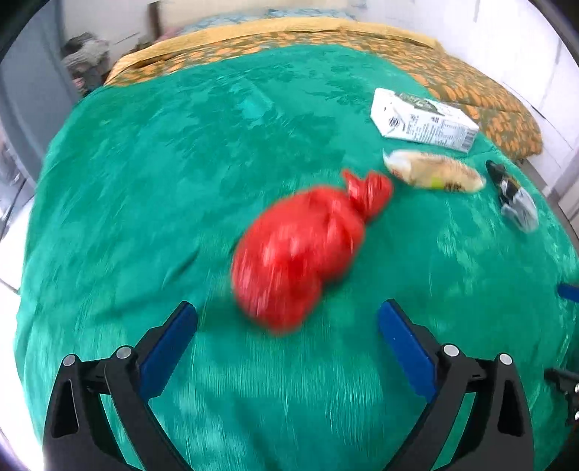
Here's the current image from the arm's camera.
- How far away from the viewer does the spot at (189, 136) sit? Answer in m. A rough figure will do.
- It's roughly 0.20 meters from the lens.
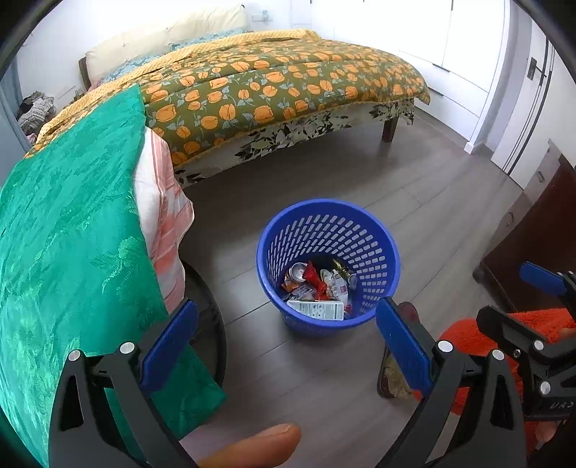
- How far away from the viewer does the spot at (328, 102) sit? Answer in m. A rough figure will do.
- It's roughly 0.53 meters from the lens.
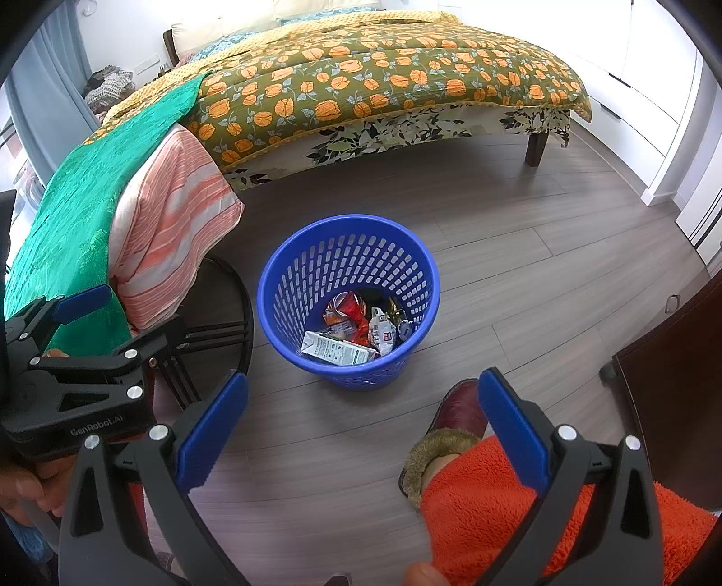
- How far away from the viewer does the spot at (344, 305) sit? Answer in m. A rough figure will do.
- It's roughly 0.53 meters from the lens.
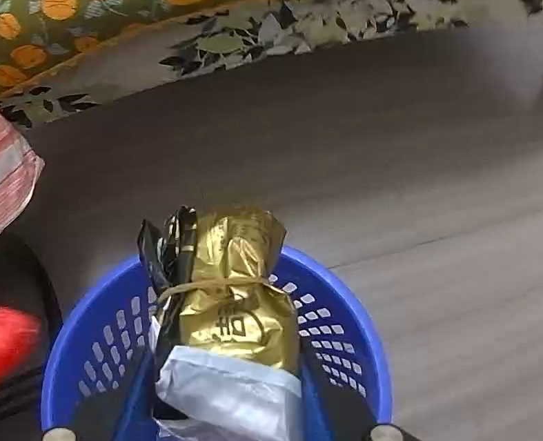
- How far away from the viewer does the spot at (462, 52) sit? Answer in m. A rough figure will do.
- It's roughly 0.81 meters from the lens.
